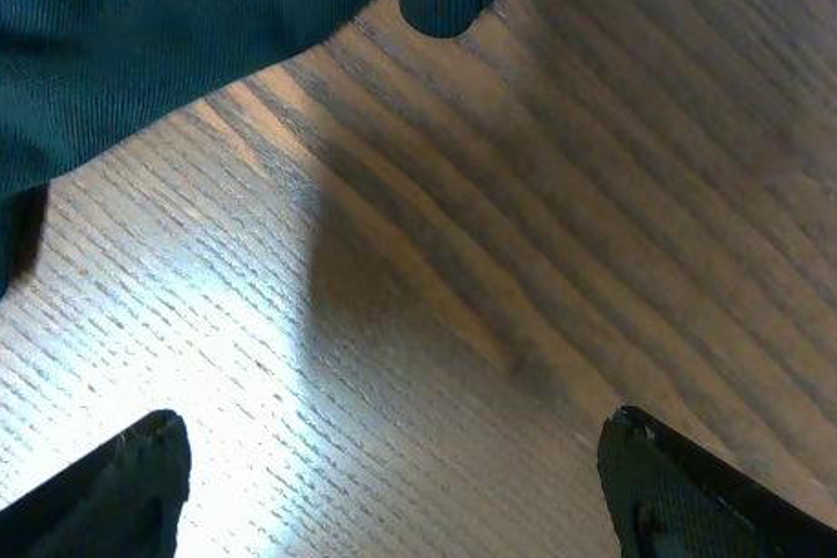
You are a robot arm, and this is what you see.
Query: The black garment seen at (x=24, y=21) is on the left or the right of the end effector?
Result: Left
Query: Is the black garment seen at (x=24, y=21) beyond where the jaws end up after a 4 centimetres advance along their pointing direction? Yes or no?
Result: Yes
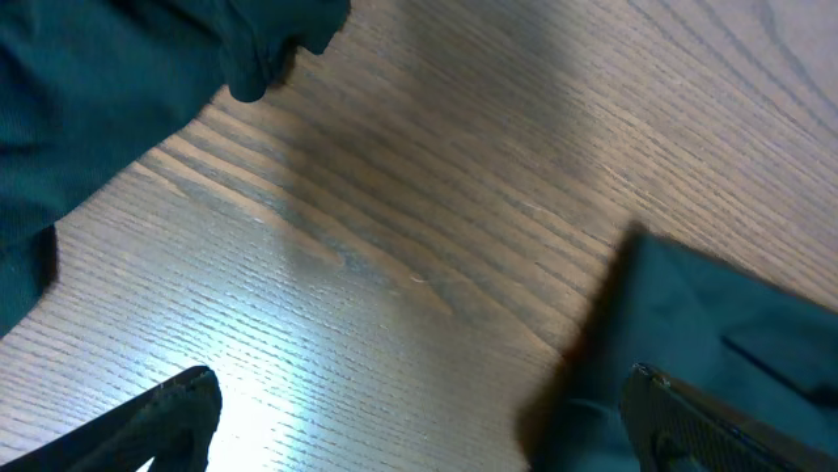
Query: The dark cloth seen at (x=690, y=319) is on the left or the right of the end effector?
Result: Right
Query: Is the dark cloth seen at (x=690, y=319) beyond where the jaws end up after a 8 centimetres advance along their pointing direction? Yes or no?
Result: Yes
